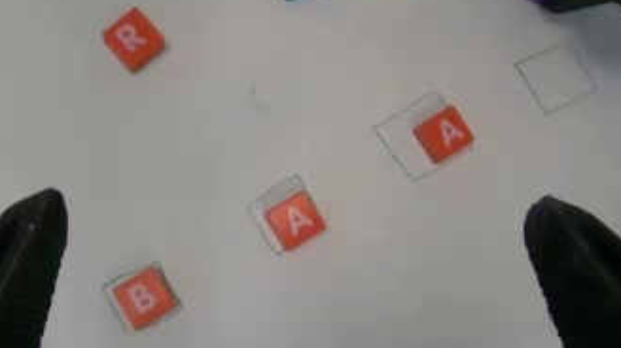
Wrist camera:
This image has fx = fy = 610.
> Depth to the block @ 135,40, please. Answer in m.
0.404
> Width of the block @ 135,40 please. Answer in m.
0.033
